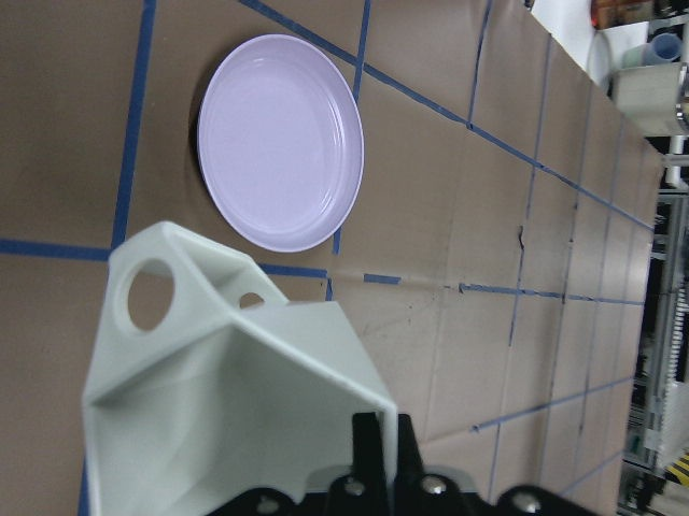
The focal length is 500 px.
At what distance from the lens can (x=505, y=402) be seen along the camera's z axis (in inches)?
34.76

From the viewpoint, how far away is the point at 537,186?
2.885 feet

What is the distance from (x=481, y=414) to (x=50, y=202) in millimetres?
709

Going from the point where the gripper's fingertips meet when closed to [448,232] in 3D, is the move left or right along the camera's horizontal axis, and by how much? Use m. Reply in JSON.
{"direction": "right", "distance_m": 0.128}

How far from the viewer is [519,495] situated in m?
0.106

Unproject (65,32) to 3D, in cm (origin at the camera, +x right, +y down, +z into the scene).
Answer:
(-20.0, -15.8, 34.8)

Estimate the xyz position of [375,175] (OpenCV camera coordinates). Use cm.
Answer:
(3.0, -9.6, 58.5)

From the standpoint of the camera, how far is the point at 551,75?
87.2 cm

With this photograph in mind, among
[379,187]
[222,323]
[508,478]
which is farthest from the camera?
[508,478]

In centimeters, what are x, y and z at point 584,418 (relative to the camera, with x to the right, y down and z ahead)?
(55.4, 38.2, 117.3)

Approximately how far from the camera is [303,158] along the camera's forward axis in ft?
1.646

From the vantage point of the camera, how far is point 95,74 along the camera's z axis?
14.35 inches

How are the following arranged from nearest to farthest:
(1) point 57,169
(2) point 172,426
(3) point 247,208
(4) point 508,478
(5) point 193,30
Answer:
(2) point 172,426, (1) point 57,169, (5) point 193,30, (3) point 247,208, (4) point 508,478

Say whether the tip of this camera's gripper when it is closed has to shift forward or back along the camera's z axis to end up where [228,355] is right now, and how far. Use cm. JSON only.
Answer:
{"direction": "forward", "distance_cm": 2.3}

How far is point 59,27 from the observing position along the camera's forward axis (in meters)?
0.345

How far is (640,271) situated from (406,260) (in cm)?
101.2

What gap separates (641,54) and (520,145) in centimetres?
73.4

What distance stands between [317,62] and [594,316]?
95.4 cm

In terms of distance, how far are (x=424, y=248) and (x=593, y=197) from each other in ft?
1.951

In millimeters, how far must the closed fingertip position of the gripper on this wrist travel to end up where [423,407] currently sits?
576

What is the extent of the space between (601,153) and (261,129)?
2.875 feet

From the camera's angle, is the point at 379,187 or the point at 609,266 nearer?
the point at 379,187

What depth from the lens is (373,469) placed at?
0.121 metres

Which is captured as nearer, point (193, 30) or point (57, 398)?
point (57, 398)

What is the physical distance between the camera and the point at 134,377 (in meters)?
0.154

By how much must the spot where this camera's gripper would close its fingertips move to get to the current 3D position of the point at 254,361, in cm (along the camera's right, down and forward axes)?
(-4.7, -1.9, 2.6)

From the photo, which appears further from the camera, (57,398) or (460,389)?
(460,389)
